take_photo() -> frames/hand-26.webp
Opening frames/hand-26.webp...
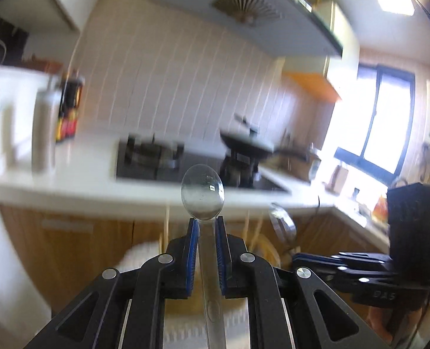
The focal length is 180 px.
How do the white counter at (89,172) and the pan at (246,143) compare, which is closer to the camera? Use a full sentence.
Between the white counter at (89,172) and the pan at (246,143), the one more in the foreground is the white counter.
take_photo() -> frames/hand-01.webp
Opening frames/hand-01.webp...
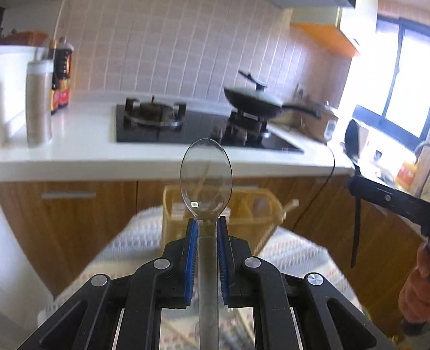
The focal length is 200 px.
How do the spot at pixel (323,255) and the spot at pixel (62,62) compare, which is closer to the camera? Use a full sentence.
In the depth comparison of the spot at pixel (323,255) and the spot at pixel (62,62), the closer one is the spot at pixel (323,255).
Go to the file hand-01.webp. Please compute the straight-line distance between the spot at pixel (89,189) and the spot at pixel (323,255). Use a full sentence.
The real-world distance between the spot at pixel (89,189) and the spot at pixel (323,255) is approximately 59.7 centimetres.
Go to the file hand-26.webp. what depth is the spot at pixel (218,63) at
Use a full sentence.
The distance from the camera to the spot at pixel (218,63) is 89.3 centimetres.
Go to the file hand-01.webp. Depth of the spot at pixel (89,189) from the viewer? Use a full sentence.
The camera is separated from the spot at pixel (89,189) by 40.2 centimetres.
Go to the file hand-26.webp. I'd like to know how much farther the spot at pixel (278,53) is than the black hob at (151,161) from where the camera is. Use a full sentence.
The offset in depth of the spot at pixel (278,53) relative to the black hob at (151,161) is 35.1 centimetres.
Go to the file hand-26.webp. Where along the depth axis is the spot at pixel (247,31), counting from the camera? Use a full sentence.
The spot at pixel (247,31) appears at a camera distance of 81.5 centimetres.
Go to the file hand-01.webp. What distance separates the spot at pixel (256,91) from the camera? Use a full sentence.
The depth at the spot at pixel (256,91) is 82.1 centimetres.
